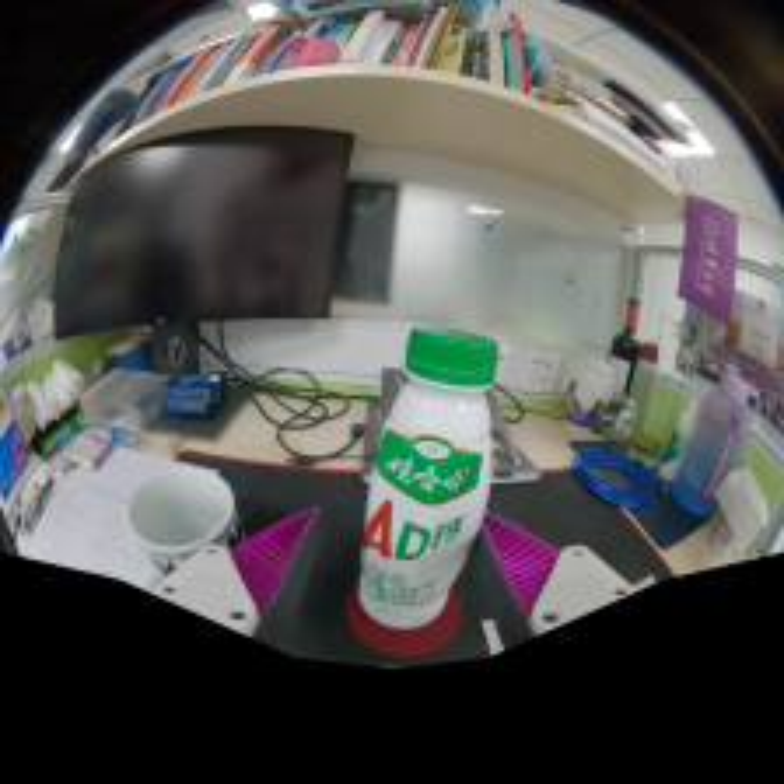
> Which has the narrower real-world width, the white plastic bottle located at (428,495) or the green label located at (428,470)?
the green label
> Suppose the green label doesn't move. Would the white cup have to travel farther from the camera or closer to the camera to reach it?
closer
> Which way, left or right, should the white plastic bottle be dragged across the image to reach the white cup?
left
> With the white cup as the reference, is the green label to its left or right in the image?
right
